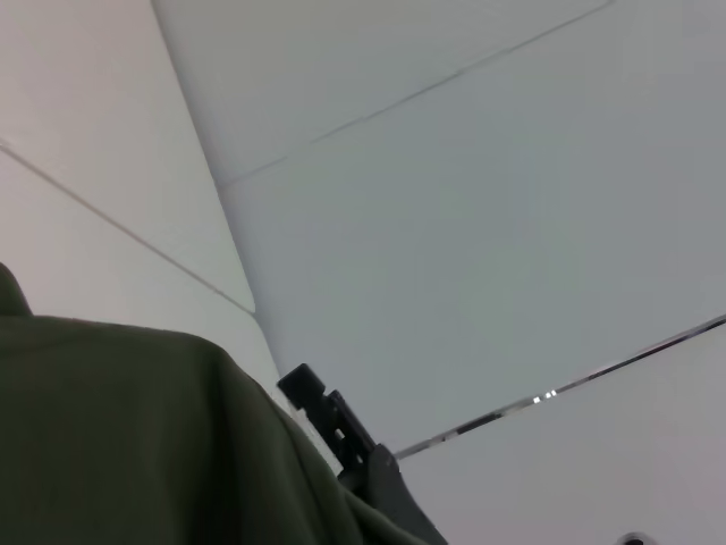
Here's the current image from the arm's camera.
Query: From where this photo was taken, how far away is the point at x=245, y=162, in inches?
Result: 30.8 in
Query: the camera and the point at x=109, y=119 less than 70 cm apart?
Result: yes
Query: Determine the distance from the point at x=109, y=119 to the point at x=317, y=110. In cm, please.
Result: 28.5 cm
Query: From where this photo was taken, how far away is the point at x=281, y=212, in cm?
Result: 75.7 cm
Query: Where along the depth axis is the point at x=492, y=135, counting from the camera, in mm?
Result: 722 mm
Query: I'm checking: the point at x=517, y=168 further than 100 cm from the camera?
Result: no
